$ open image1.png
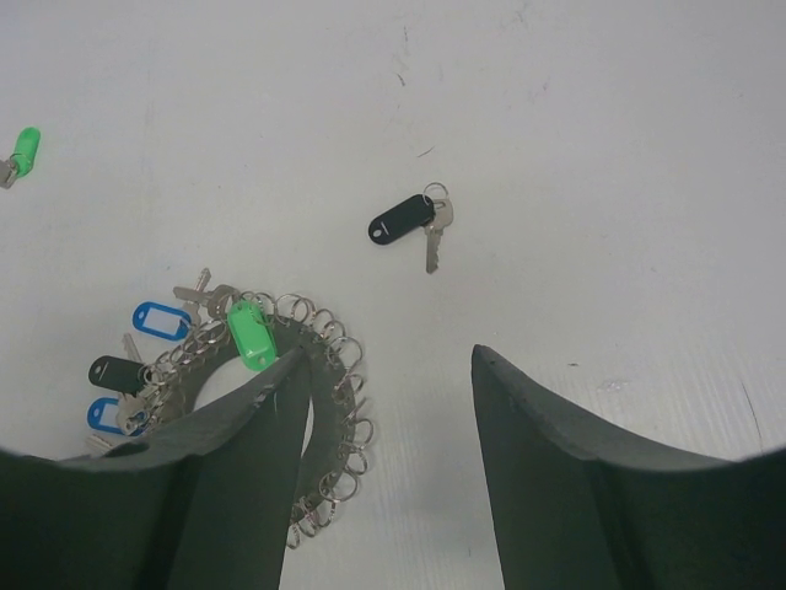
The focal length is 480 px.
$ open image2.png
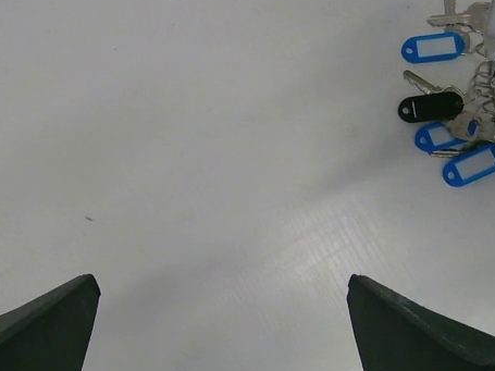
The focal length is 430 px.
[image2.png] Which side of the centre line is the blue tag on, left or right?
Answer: right
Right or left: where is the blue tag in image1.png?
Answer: left
